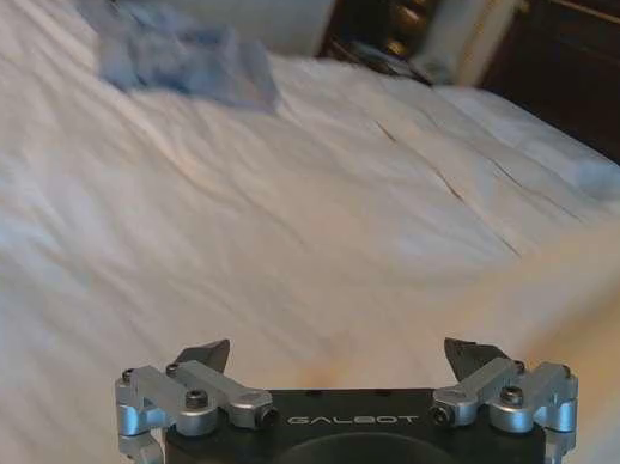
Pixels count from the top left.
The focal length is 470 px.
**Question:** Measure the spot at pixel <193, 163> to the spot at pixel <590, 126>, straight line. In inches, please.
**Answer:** 68.1 in

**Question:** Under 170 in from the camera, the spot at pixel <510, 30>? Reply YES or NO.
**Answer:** YES

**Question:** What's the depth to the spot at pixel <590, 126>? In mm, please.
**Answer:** 1855 mm

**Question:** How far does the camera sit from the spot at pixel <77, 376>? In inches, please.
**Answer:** 15.6 in

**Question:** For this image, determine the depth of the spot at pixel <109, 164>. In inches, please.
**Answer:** 25.7 in

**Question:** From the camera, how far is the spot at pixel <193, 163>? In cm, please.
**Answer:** 75.6 cm

